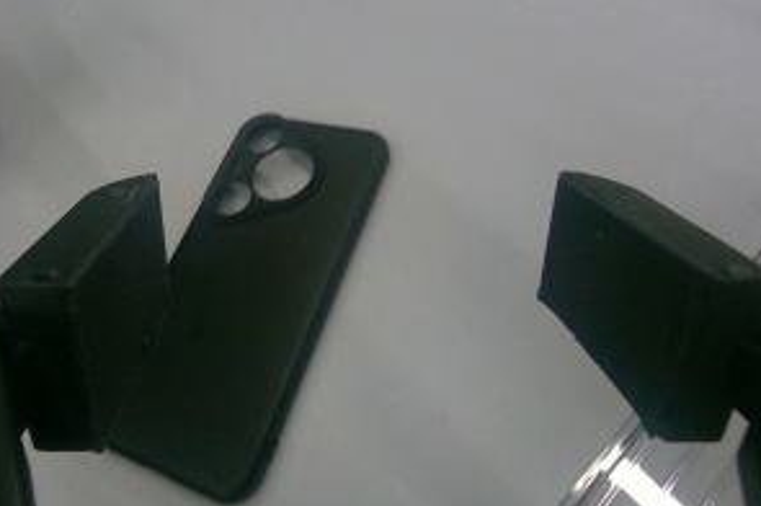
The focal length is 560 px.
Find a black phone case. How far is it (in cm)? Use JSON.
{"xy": [259, 264], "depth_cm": 23.3}
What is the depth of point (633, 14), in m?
0.259
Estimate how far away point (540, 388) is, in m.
0.187
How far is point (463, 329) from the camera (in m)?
0.205
